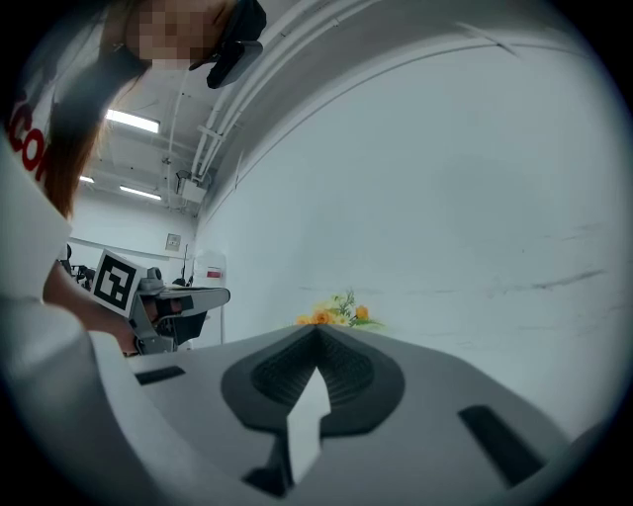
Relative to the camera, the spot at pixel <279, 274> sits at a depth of 68 cm.
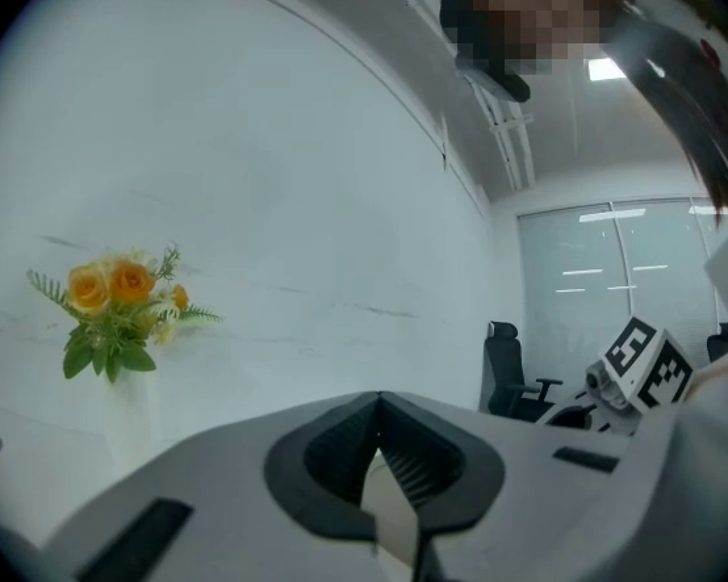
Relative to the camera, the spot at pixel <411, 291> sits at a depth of 71 cm.
